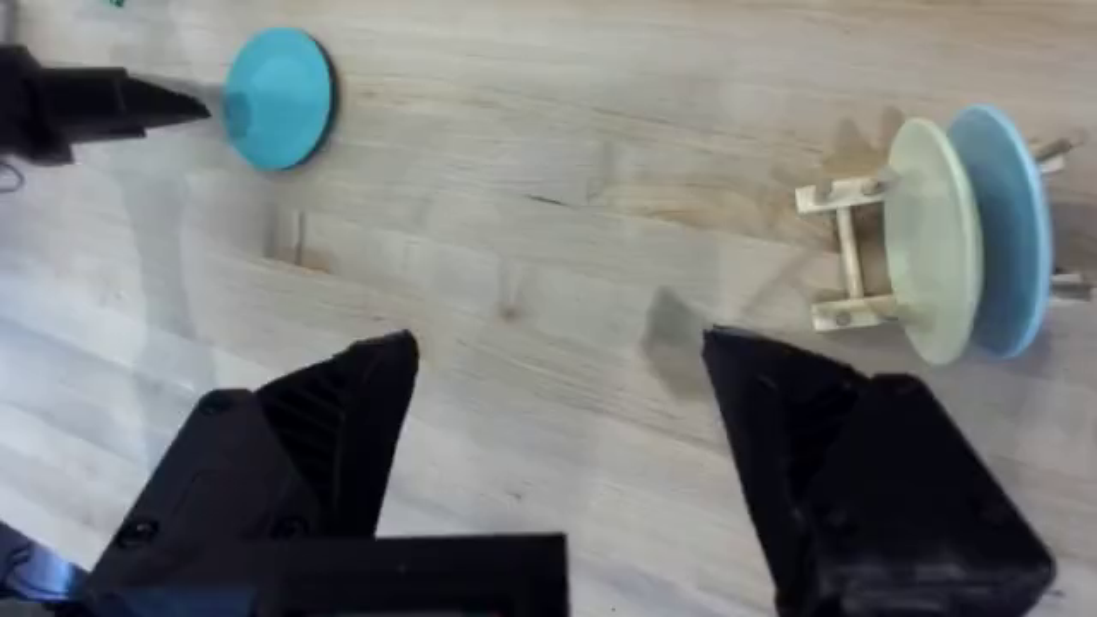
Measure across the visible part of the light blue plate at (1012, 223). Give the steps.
True span ≈ 10.2 cm
Opposite edges: (992, 107), (1020, 352)
Span in the image = sqrt((1020 - 992)^2 + (352 - 107)^2) = 247 px
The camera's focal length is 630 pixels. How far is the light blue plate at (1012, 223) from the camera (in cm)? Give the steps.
Distance = focal length * true span / span in the image = 630 * 10.2 / 247 = 26.0 cm
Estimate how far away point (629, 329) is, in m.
0.41
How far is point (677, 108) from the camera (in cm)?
39.9
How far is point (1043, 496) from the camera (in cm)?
33.3
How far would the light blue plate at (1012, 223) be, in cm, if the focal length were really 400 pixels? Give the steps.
Distance = focal length * true span / span in the image = 400 * 10.2 / 247 = 16.5 cm
